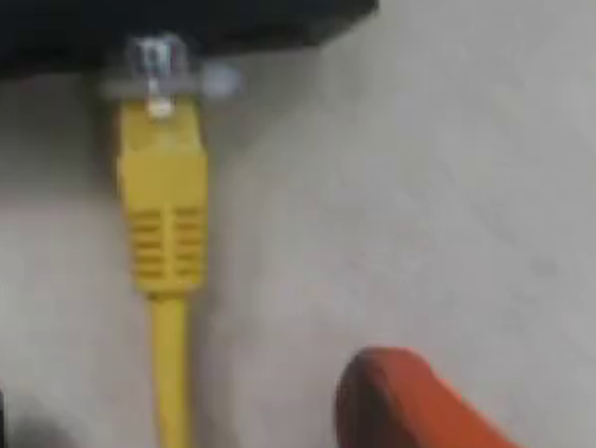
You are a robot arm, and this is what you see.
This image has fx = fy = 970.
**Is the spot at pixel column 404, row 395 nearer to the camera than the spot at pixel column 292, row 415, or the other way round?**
spot at pixel column 404, row 395

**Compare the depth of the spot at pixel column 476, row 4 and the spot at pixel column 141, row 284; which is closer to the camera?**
spot at pixel column 141, row 284

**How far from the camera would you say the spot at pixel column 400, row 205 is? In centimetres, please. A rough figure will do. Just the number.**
15

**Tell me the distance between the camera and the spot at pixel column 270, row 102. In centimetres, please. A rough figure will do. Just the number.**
14

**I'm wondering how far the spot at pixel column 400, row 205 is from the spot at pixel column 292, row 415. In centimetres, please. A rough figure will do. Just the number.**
3

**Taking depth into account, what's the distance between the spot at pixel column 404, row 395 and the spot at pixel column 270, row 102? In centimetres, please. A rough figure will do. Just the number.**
5

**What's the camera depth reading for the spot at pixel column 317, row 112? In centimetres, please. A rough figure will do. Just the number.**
15

